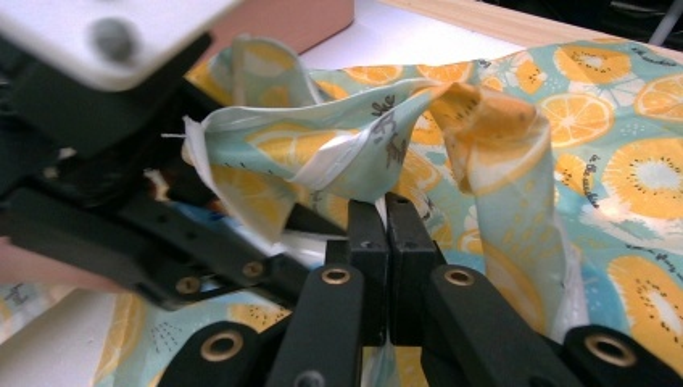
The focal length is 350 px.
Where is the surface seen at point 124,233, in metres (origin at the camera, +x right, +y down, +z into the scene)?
(-0.073, 0.013, 0.117)

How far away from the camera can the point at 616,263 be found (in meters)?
0.151

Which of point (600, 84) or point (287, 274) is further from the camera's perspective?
point (600, 84)

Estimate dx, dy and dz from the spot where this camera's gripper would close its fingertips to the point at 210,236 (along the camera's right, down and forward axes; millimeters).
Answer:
(-56, 9, 15)

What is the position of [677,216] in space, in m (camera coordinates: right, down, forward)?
(0.160, 0.011, 0.165)

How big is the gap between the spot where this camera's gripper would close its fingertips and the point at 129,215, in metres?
0.081

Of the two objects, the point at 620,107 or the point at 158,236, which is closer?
the point at 158,236

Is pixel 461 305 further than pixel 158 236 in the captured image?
No

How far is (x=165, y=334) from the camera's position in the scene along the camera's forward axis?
7.06 inches

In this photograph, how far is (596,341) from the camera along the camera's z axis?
5.5 cm

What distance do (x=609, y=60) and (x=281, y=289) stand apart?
26.0 cm

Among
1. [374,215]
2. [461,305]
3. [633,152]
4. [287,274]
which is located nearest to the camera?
[461,305]

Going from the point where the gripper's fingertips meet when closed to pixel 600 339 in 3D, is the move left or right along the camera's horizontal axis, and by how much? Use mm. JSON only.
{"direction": "right", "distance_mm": 32}

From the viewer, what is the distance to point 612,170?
18.5 centimetres

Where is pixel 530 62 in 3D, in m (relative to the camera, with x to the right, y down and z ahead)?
(0.137, -0.095, 0.251)

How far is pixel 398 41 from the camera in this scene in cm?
33.5

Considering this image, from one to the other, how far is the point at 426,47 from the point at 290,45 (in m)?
0.125

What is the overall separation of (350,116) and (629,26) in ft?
6.111

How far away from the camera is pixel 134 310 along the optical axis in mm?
187

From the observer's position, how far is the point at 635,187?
0.177 metres

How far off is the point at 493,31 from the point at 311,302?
36.7 cm

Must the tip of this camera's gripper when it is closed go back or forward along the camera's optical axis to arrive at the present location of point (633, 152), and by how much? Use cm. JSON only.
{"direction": "forward", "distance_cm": 7.6}

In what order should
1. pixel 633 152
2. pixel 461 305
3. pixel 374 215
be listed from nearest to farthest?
pixel 461 305, pixel 374 215, pixel 633 152

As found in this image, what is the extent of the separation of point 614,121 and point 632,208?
0.200 ft

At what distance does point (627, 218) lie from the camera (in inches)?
6.66

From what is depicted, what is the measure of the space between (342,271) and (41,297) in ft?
0.739

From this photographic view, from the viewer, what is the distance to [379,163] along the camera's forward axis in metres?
0.097
